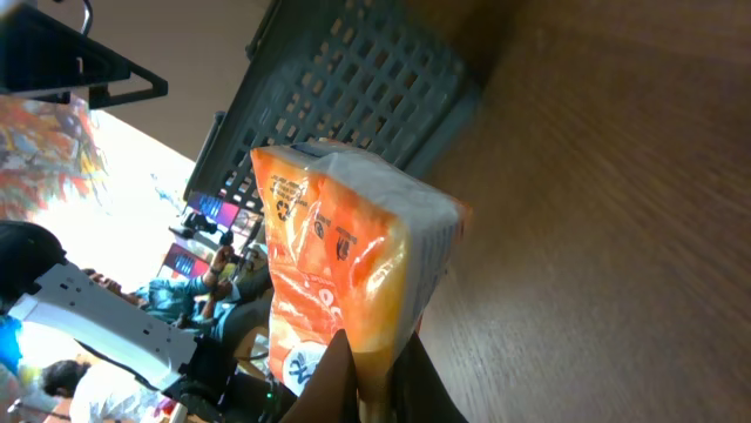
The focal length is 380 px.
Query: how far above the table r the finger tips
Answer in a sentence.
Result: To bring its tips level with the table, the hand must descend 15.8cm.
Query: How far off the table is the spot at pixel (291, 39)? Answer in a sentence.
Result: Measured up from the table, the spot at pixel (291, 39) is at 24.7cm.
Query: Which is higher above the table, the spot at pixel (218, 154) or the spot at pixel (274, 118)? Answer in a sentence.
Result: Of the spot at pixel (218, 154) and the spot at pixel (274, 118), the spot at pixel (218, 154) is higher.
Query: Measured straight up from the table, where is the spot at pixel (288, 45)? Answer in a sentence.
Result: Measured up from the table, the spot at pixel (288, 45) is at 24.7cm.
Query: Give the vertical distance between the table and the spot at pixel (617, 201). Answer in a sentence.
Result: Measured up from the table, the spot at pixel (617, 201) is at 0.0cm.
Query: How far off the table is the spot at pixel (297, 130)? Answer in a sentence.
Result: The spot at pixel (297, 130) is 18.5cm above the table.
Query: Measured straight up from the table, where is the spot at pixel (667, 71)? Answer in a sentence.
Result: Relative to the table, the height of the spot at pixel (667, 71) is 0.0cm.
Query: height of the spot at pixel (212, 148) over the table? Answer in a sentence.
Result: Measured up from the table, the spot at pixel (212, 148) is at 26.7cm.
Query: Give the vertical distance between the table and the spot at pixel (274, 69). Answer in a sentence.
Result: Measured up from the table, the spot at pixel (274, 69) is at 24.9cm.
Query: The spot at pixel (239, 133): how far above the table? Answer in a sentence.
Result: The spot at pixel (239, 133) is 24.8cm above the table.
